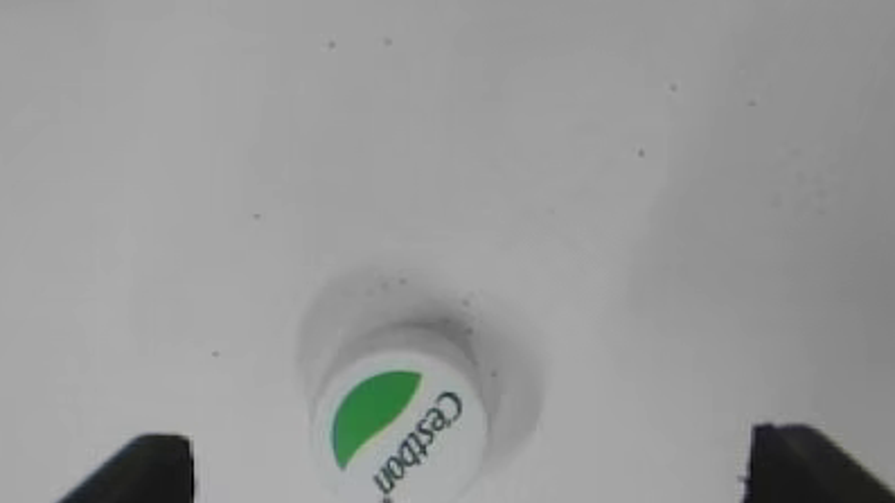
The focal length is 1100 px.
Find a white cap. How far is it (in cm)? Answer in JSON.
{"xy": [400, 418], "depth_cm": 18.7}
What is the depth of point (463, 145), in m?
0.188
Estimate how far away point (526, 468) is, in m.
0.202
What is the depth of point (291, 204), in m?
0.190
